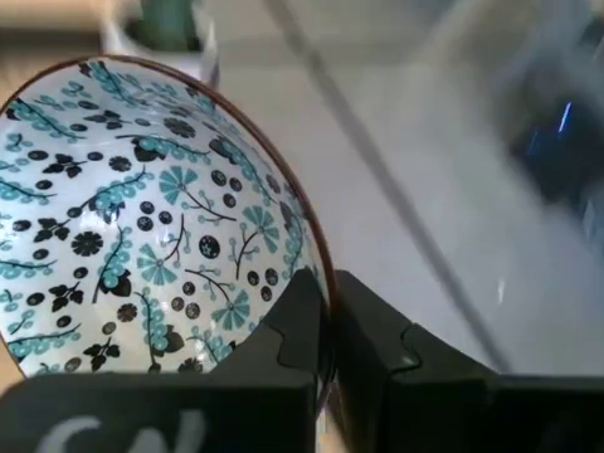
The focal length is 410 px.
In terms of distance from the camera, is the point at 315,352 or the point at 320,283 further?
the point at 320,283

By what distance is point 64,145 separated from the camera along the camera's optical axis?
136mm

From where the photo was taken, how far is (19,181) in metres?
0.14

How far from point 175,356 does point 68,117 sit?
3.66 inches

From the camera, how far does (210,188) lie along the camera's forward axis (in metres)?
0.14

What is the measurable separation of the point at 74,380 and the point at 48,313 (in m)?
0.14

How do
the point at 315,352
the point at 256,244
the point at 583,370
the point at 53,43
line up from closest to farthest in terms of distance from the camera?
1. the point at 315,352
2. the point at 256,244
3. the point at 53,43
4. the point at 583,370

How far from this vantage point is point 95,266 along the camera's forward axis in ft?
0.50

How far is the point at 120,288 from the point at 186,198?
0.05 metres

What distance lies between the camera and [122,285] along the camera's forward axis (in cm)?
15.5

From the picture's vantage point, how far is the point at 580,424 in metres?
0.04

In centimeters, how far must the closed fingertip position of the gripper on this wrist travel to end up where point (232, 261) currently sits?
4.7

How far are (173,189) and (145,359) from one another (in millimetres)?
66

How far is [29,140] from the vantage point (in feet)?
0.43

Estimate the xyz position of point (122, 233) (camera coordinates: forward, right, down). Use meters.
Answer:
(0.153, -0.070, 0.003)

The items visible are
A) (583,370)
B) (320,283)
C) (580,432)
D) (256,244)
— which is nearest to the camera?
(580,432)

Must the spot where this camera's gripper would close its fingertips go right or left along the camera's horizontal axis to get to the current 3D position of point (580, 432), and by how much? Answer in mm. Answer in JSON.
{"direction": "right", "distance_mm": 20}

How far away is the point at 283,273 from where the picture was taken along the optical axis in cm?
13.2

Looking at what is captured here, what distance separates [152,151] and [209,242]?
38 millimetres

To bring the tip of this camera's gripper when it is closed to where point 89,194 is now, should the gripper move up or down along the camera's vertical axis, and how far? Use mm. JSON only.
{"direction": "up", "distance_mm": 30}

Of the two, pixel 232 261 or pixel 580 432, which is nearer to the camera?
pixel 580 432

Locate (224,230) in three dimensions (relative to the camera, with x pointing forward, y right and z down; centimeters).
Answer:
(14.5, -2.8, 0.2)

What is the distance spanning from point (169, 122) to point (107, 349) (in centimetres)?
8.9

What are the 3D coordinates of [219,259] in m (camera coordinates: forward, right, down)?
(0.148, -0.031, 0.012)

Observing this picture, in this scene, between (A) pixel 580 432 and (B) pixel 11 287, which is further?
(B) pixel 11 287

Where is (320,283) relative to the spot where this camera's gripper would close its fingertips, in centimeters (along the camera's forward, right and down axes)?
(-1.5, 0.0, -0.4)

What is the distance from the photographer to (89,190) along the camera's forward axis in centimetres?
14.7
